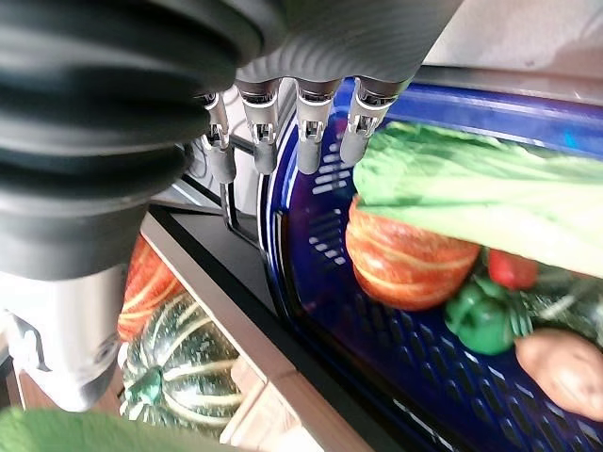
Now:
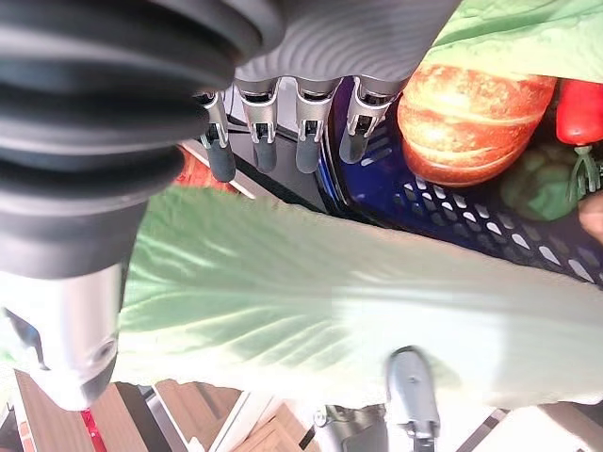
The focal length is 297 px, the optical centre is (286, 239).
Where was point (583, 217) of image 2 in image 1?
[520, 357]
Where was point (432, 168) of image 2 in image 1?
[377, 291]
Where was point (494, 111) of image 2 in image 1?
[426, 256]
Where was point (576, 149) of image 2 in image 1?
[508, 293]
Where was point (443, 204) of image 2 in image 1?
[391, 321]
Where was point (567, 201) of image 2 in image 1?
[504, 339]
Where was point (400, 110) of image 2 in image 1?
[347, 235]
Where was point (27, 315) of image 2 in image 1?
on the gripper
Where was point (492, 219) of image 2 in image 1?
[437, 346]
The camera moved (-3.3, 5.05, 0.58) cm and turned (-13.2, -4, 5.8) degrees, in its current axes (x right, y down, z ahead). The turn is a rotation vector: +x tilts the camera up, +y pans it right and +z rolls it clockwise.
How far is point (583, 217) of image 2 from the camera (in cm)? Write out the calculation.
Same point in image 1: (520, 357)
Lens distortion: small
With the camera's turn undone = (520, 357) rotated by (13.2, 4, -5.8) degrees = (549, 263)
Parallax in y = 263 - 217 = 46 px
Pixels from centre = 263 - 239 = 24 px
Depth = (focal length · move down - pixels from centre · move ahead) / parallax = (297 · 5.05 - 24 · 0.58) / 46 = (1499.85 - 13.92) / 46 = 1485.93 / 46 = 32.3 cm
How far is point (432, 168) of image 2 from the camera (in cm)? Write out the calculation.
Same point in image 1: (377, 291)
Lens distortion: small
With the camera's turn undone = (377, 291) rotated by (13.2, 4, -5.8) degrees = (401, 212)
Parallax in y = 212 - 168 = 44 px
Pixels from centre = 212 - 239 = -27 px
Depth = (focal length · move down - pixels from centre · move ahead) / parallax = (297 · 5.05 - (-27) · 0.58) / 44 = (1499.85 - (-15.66)) / 44 = 1515.51 / 44 = 34.4 cm
